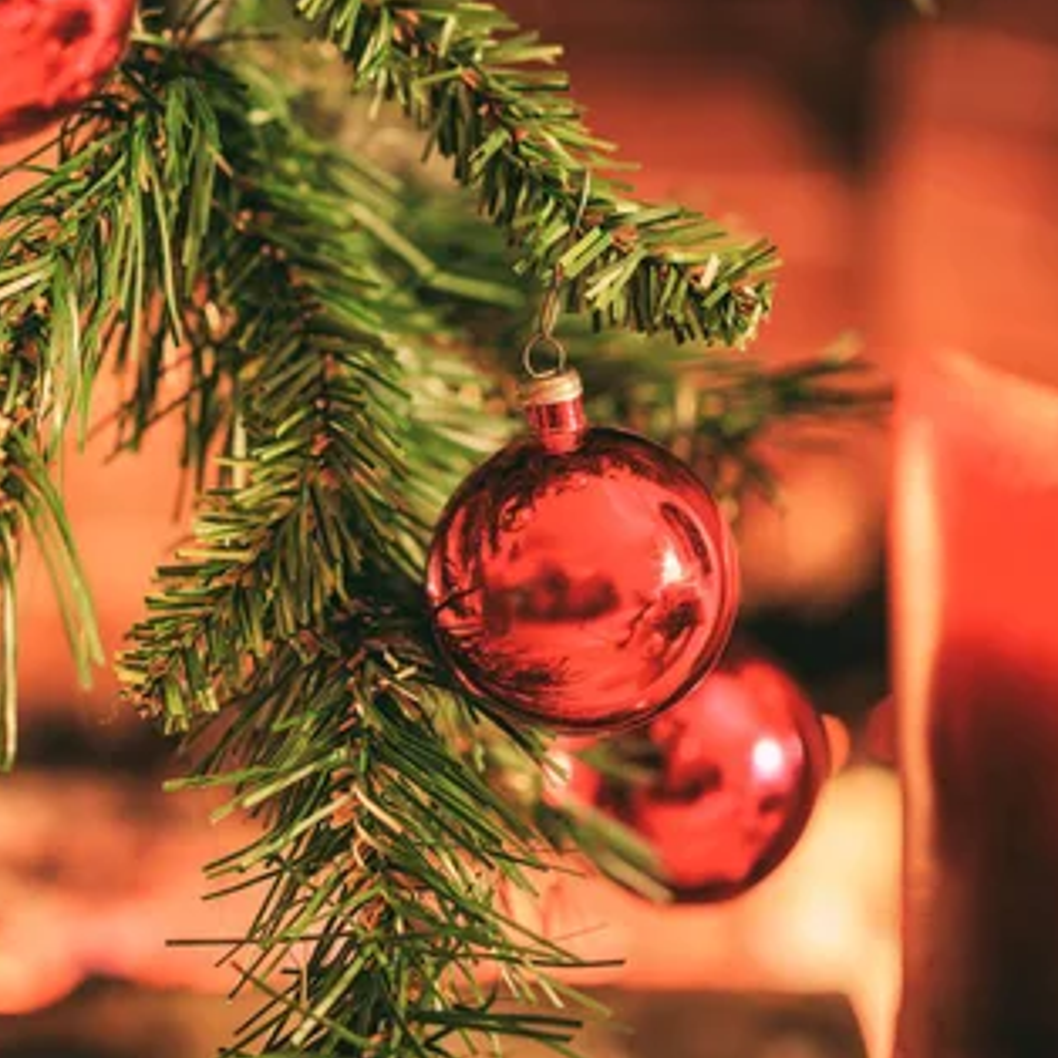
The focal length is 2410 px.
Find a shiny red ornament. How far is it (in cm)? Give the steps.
Location: (581, 574)
Edges: (544, 379), (611, 729)
Apparent size = √((611 - 544)² + (729 - 379)²) = 356 px
True size ≈ 5.9 cm
Depth = focal length × true size / apparent size = 2410 × 5.9 / 356 = 39.9 cm
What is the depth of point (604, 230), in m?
0.401
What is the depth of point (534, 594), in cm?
39.1
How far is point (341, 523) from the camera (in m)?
0.411
